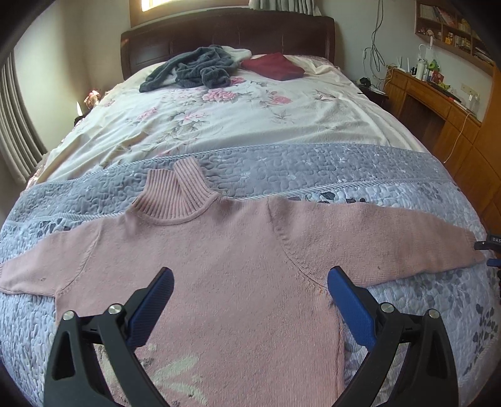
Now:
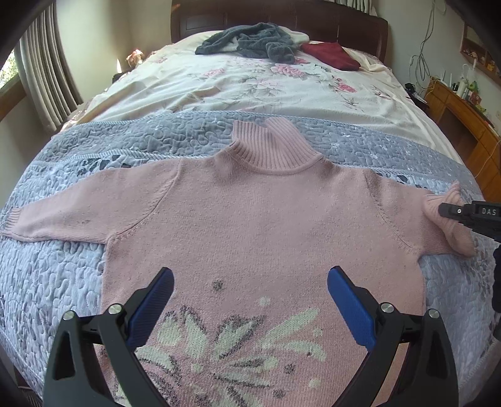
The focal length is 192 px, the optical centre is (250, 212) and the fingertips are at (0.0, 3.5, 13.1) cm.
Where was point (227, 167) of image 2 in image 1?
[132, 224]
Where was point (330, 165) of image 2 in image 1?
[227, 203]
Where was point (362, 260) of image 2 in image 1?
[252, 309]
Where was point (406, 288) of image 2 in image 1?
[312, 337]
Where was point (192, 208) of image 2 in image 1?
[107, 266]
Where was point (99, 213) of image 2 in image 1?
[50, 271]
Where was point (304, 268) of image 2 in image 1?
[186, 319]
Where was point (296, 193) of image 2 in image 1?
[190, 241]
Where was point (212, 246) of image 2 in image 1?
[119, 298]
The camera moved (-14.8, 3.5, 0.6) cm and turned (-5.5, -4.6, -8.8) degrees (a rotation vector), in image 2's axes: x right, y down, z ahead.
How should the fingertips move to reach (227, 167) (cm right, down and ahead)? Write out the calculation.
In image 1: (132, 224)
Lens distortion: too large to triangulate
Depth by eye ≈ 31.4 cm
Right of the camera ≈ -3.8 cm
Down from the camera ≈ -7.6 cm
Offset = (right, down, depth) - fingertips = (-3.8, -7.6, 31.4) - (0.0, 3.5, 13.1) = (-3.8, -11.1, 18.3) cm
Is that point where the fingertips would close? no
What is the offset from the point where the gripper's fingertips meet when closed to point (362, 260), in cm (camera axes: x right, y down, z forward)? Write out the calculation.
In image 1: (252, 309)
Lens distortion: too large to triangulate
Depth by eye ≈ 22.0 cm
Right of the camera ≈ 15.0 cm
Down from the camera ≈ 6.4 cm
Offset = (right, down, depth) - fingertips = (15.0, 6.4, 22.0) - (0.0, 3.5, 13.1) = (15.0, 2.9, 8.9) cm
Is that point where the fingertips would close? no
